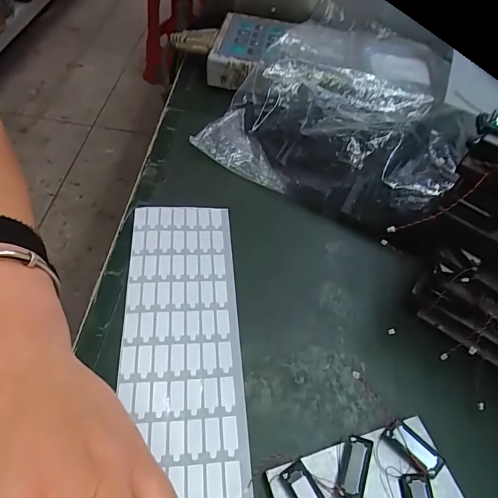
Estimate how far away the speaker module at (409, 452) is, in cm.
18.9
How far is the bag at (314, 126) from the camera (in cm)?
33.5
